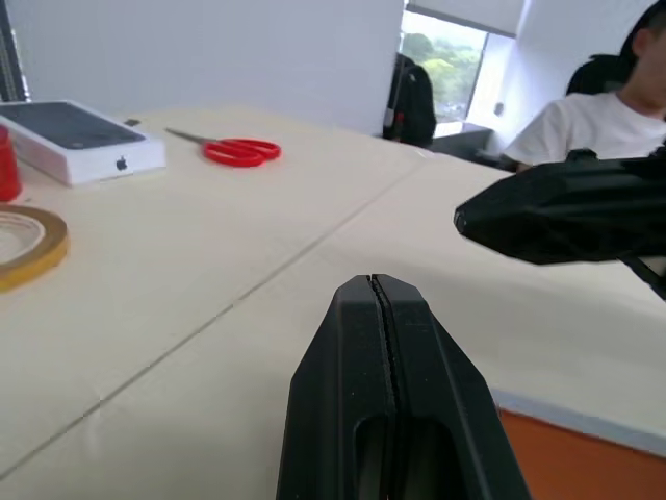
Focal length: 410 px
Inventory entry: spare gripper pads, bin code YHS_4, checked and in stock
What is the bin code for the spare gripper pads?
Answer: The bin code for the spare gripper pads is YHS_4.
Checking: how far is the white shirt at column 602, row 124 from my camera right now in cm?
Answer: about 94.6 cm
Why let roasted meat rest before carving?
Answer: Resting lets the juices settle back into the meat, so less runs out when it is cut.
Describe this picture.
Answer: Black gripper jaws reach over a pale table holding scissors, a roll of tape and a boxed Apple product, with another black device and a seated person on the right.
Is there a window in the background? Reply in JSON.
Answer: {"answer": "yes"}
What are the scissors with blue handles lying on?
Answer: The scissors actually have red handles, and they are lying on a pale tabletop.
